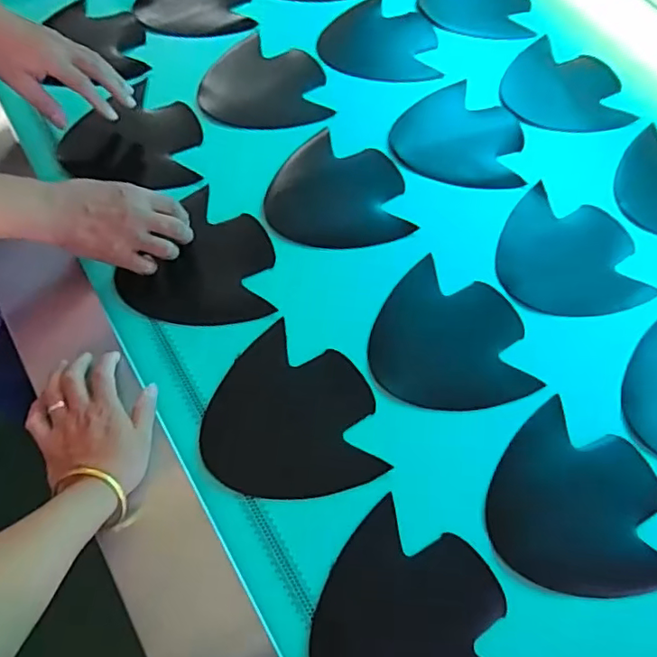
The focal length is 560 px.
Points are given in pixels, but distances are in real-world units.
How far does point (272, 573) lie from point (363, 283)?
34.0 cm

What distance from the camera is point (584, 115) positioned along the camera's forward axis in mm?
838

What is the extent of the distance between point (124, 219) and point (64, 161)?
210mm

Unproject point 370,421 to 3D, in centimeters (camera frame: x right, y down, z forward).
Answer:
(4.5, 9.9, 59.8)

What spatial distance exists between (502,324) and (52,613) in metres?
0.530

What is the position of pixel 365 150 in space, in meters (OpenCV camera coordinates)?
(0.052, -0.245, 0.773)

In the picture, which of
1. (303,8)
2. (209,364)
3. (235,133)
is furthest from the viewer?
(303,8)

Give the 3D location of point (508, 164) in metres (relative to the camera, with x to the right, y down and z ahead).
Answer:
(0.249, -0.227, 0.777)

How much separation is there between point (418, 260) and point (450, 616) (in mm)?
393

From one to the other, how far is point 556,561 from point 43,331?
603 mm

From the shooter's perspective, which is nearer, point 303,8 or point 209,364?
point 209,364

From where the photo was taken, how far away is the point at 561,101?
848 mm

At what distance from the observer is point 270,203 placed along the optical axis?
0.730m

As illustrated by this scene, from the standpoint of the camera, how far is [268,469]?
0.575 m

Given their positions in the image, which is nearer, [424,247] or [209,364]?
[209,364]

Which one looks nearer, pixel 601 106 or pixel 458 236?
pixel 458 236

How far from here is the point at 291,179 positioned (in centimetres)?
75.2

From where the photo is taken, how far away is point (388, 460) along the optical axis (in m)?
0.576

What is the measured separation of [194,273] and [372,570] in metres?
0.381

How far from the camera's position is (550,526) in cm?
55.8

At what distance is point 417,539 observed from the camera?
0.549 meters

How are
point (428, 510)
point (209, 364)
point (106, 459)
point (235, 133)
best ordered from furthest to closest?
1. point (235, 133)
2. point (209, 364)
3. point (428, 510)
4. point (106, 459)

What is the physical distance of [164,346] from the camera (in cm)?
62.7
